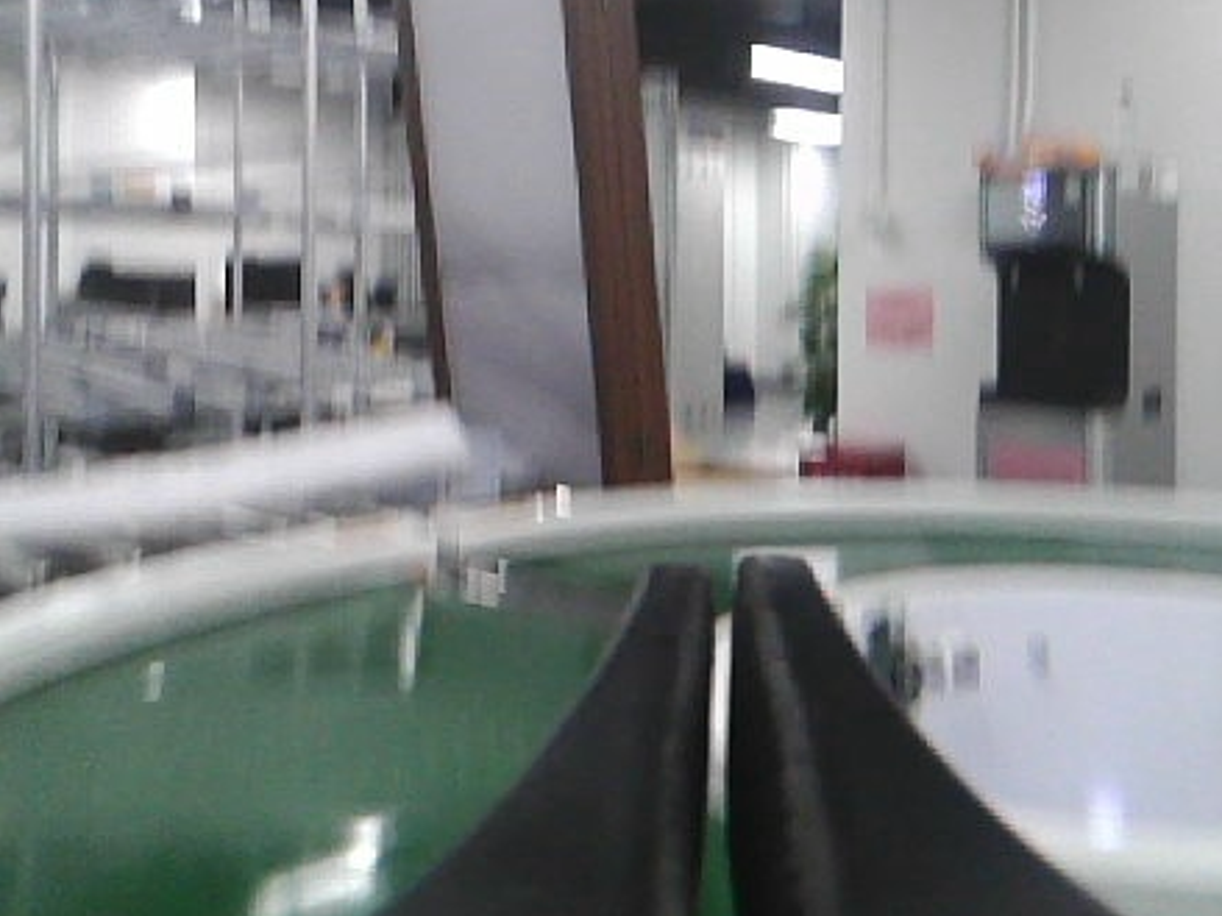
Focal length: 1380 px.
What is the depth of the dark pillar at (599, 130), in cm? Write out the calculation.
True size ≈ 10.5 cm
Edges: (574, 133), (641, 127)
Apparent size = √((641 − 574)² + (133 − 127)²) = 67 px
Distance = focal length × true size / apparent size = 1380 × 10.5 / 67 = 216.3 cm
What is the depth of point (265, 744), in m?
0.817
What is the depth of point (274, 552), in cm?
131.9
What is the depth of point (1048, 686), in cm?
116.9
